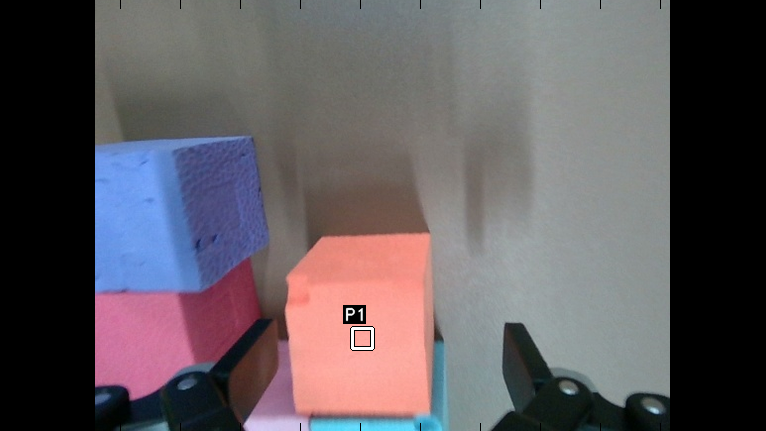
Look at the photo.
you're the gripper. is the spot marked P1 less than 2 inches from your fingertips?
Yep
